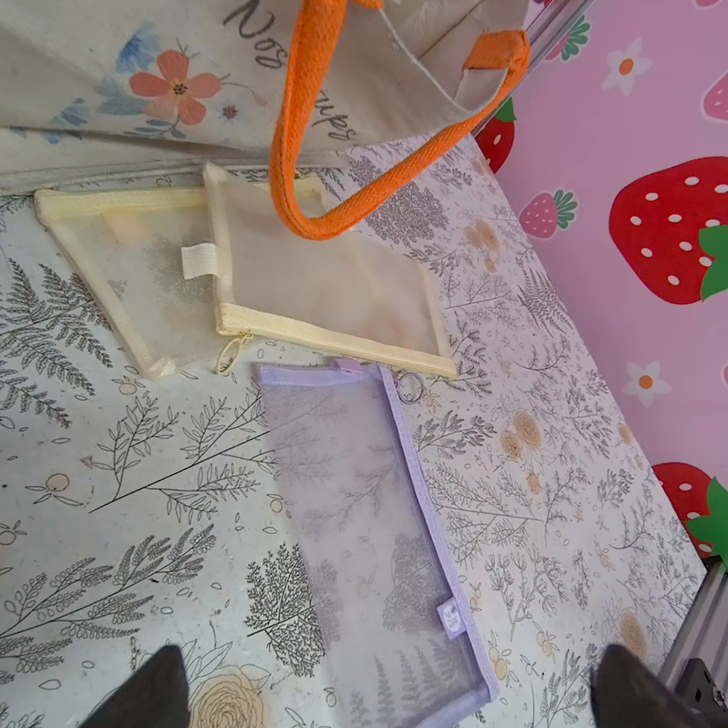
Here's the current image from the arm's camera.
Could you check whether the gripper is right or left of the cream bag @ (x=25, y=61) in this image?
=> right
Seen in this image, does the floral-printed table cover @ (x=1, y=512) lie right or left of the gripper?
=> left
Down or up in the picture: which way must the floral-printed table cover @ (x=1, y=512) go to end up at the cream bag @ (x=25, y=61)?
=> up
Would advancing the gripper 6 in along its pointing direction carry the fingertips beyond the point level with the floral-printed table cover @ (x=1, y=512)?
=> yes
